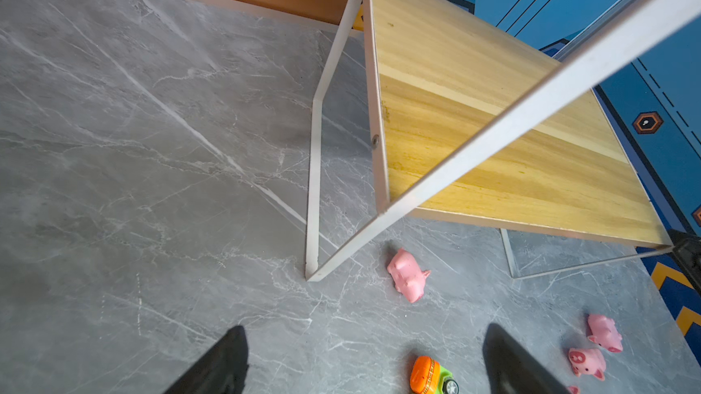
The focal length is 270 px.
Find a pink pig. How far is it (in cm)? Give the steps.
Pixel: (408, 276)
Edge pixels: (391, 261), (423, 289)
Apparent span = sqrt((423 - 391)^2 + (289 - 261)^2) = 43 px
Real span: about 4.1 cm
Depth = focal length * real span / apparent span = 270 * 4.1 / 43 = 25.7 cm
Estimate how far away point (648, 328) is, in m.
0.467
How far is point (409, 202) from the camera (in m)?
0.122
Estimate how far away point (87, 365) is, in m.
0.175
